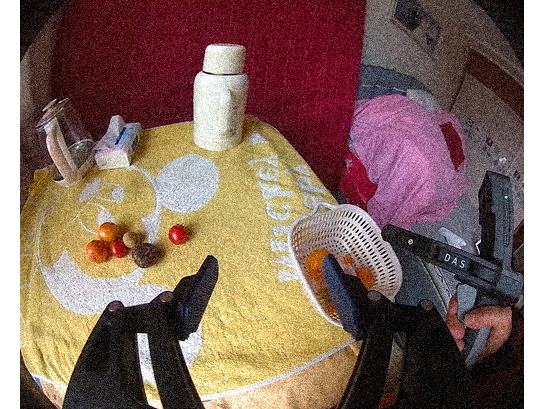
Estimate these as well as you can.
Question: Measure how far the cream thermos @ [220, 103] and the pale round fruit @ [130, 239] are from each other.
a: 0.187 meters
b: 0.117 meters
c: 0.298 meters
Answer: c: 0.298 meters

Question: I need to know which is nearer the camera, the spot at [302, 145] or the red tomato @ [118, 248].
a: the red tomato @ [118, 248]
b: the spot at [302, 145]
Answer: a: the red tomato @ [118, 248]

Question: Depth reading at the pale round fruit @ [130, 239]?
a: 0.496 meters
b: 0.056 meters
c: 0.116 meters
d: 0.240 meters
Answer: d: 0.240 meters

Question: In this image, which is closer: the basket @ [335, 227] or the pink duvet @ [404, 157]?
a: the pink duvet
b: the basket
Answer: b: the basket

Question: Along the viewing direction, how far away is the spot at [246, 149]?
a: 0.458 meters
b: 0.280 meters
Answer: a: 0.458 meters

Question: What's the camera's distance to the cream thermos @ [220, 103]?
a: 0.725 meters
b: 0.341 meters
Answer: b: 0.341 meters

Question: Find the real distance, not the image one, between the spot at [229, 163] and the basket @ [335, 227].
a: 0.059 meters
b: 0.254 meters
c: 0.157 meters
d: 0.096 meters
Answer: b: 0.254 meters

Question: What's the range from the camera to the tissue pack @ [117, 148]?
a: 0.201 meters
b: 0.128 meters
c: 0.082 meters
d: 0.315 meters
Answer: d: 0.315 meters

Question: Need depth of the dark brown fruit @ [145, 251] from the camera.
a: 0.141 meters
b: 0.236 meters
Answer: b: 0.236 meters

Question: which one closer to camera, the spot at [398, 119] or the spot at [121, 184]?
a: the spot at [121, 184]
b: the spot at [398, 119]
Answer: a: the spot at [121, 184]

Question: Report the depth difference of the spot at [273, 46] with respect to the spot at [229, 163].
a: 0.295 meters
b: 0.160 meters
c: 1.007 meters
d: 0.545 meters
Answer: a: 0.295 meters

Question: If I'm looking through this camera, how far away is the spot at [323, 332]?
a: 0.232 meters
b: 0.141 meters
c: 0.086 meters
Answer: a: 0.232 meters

